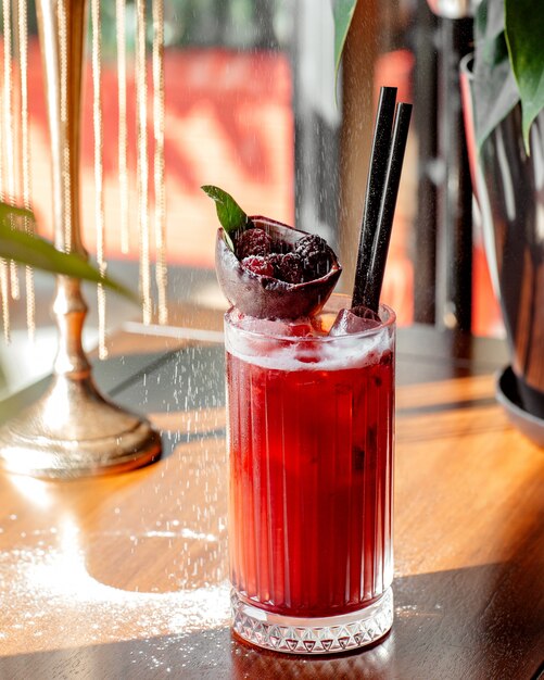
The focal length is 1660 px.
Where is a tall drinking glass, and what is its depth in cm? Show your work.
Location: (310, 481)
Edges: (313, 651), (332, 299)
Size in the image = √((332 − 313)² + (651 − 299)²) = 353 px
Actual size ≈ 15.5 cm
Distance from the camera = focal length × actual size ÷ size in the image = 1660 × 15.5 ÷ 353 = 72.9 cm
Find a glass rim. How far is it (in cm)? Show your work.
Location: (317, 339)
Edges: (230, 328), (395, 322)
Size in the image = √((395 − 230)² + (328 − 322)²) = 165 px
Actual size ≈ 7.1 cm
Distance from the camera = focal length × actual size ÷ size in the image = 1660 × 7.1 ÷ 165 = 71.4 cm
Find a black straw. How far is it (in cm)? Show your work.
Location: (374, 187)
Edges: (354, 306), (389, 87)
Size in the image = √((389 − 354)² + (306 − 87)²) = 222 px
Actual size ≈ 9.5 cm
Distance from the camera = focal length × actual size ÷ size in the image = 1660 × 9.5 ÷ 222 = 71.0 cm
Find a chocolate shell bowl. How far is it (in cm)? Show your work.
Location: (269, 287)
Edges: (215, 263), (329, 296)
Size in the image = √((329 − 215)² + (296 − 263)²) = 119 px
Actual size ≈ 5.0 cm
Distance from the camera = focal length × actual size ÷ size in the image = 1660 × 5.0 ÷ 119 = 69.7 cm
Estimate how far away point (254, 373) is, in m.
0.717
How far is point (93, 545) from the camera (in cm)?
84.1
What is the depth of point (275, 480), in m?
0.725
